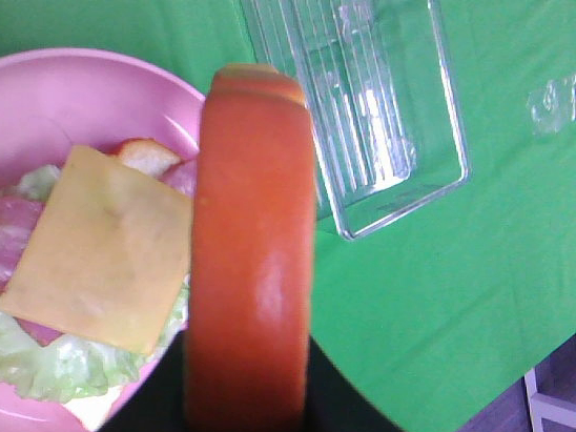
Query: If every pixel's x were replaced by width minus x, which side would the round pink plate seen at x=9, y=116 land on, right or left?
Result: right
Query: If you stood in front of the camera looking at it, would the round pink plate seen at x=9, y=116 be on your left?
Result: no
